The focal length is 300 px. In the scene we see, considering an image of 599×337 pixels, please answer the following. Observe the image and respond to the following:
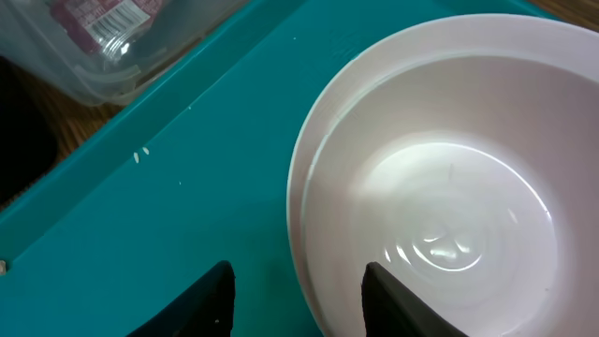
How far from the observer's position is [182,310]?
0.06 meters

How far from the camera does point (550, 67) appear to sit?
146 mm

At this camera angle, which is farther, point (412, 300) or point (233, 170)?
point (233, 170)

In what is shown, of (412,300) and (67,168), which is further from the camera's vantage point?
(67,168)

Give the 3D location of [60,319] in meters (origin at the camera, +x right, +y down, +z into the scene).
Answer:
(-0.114, 0.074, 0.145)

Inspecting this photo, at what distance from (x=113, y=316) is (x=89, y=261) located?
3.1 centimetres

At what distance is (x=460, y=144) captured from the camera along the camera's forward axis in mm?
149

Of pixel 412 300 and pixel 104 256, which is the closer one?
pixel 412 300

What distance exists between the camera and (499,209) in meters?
0.14

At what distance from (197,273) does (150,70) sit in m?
0.12

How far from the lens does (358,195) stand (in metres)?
0.14

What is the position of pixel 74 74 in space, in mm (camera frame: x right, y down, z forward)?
(-120, -50, 162)

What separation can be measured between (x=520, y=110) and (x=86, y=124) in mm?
240

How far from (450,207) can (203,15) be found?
0.597 feet

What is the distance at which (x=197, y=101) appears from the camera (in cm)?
17.6

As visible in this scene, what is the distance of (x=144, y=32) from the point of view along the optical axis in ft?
0.59

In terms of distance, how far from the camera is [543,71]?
0.15 metres
